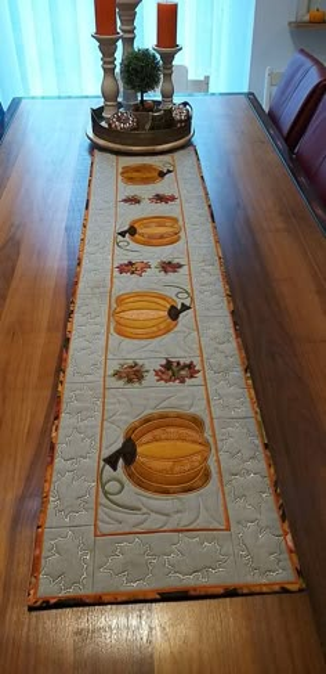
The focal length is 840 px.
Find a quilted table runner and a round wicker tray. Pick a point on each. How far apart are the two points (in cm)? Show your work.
Quilted table runner: at (154, 408), depth ≈ 197.1 cm
Round wicker tray: at (137, 137), depth ≈ 290.1 cm
Offset in the image plane ≈ 85.7 cm
Depth offset = 290.1 − 197.1 = 93.0 cm
Total distance = √(offset in the image plane² + depth offset²) = √(85.7² + 93.0²) = 126.5 cm
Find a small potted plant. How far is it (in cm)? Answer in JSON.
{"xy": [144, 83], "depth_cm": 285.6}
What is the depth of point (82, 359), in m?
2.08
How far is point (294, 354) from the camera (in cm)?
209.6
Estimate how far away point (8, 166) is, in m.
2.87
